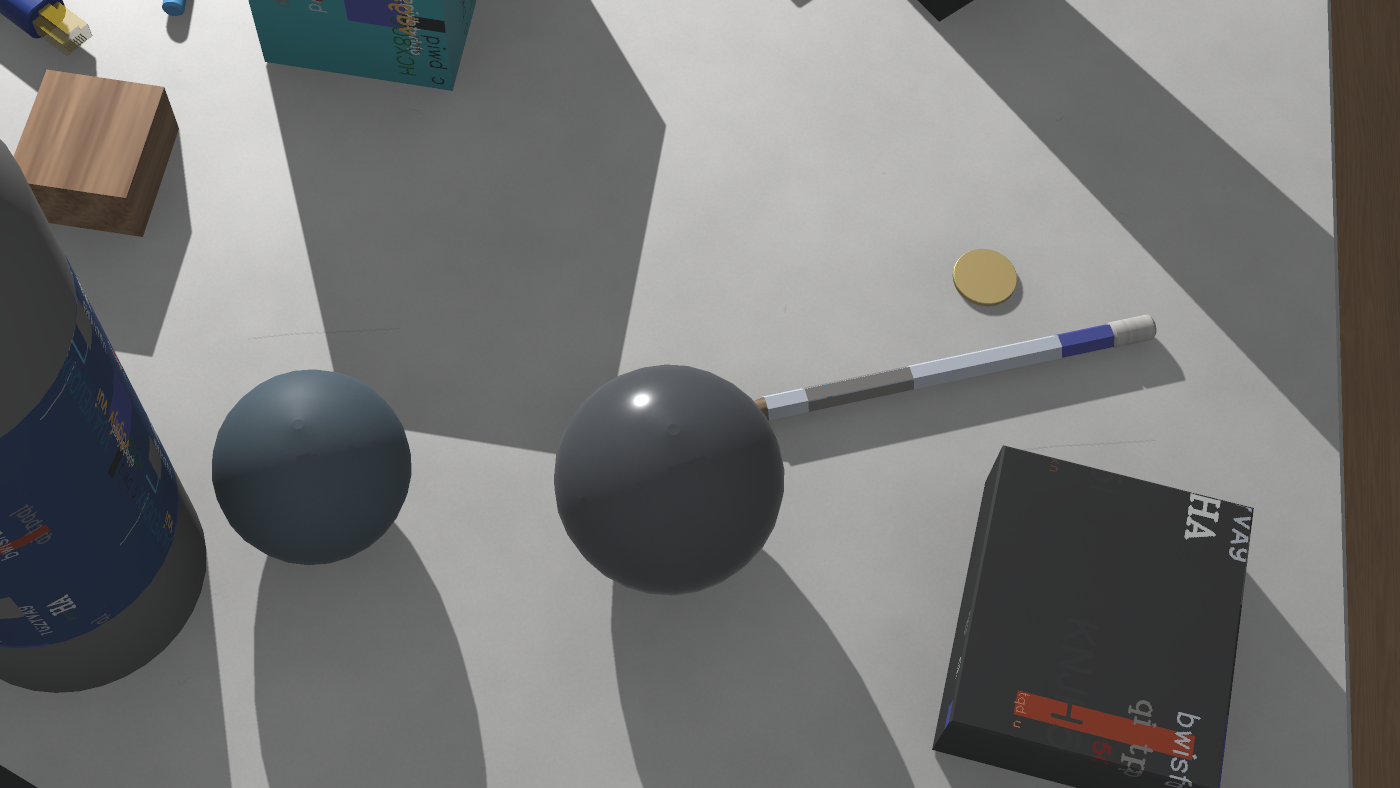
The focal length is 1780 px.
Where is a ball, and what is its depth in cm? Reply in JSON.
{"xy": [669, 479], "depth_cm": 48.4}
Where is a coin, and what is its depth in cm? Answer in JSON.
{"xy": [984, 277], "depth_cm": 59.0}
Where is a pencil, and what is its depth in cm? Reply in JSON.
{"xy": [958, 367], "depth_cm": 56.8}
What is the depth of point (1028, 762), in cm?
50.7
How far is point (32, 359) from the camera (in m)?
0.380
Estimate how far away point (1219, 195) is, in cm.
61.3
